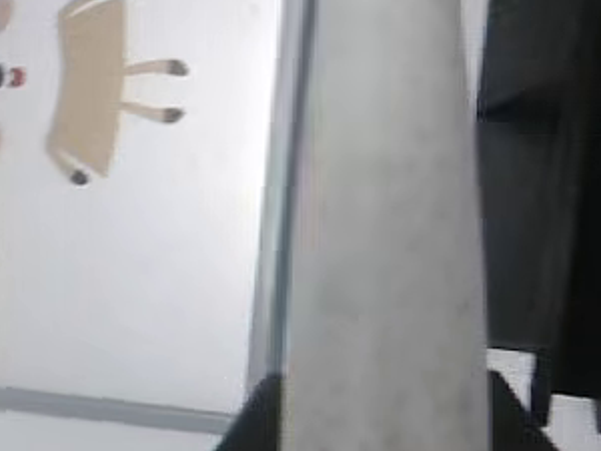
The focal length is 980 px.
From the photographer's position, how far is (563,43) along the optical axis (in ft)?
0.994

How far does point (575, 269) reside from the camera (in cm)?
19.9

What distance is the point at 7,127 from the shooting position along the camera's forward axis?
34.9 cm

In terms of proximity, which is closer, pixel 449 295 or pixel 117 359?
pixel 449 295

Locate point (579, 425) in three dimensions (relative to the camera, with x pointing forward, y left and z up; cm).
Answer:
(30.8, -9.0, -6.4)

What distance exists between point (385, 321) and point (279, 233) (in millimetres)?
243

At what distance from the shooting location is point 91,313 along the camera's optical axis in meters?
0.344

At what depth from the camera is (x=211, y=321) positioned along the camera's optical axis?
13.13 inches

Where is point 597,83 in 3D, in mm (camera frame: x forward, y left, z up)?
(191, -59, 28)

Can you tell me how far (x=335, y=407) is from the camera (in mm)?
85

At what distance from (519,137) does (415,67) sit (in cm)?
22.5

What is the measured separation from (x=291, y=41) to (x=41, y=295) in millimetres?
123

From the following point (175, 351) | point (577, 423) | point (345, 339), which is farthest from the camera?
point (175, 351)

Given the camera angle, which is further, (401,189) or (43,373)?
(43,373)

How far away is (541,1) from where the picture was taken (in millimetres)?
305

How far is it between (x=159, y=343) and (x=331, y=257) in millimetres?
259

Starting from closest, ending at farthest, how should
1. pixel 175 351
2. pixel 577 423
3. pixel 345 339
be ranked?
pixel 345 339 → pixel 577 423 → pixel 175 351

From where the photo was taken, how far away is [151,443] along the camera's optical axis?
34.3cm

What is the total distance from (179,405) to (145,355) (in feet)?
0.067

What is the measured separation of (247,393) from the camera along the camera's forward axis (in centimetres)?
33.1

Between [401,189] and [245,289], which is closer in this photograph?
[401,189]

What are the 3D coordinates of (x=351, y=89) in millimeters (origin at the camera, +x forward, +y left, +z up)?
(90, -5, 12)
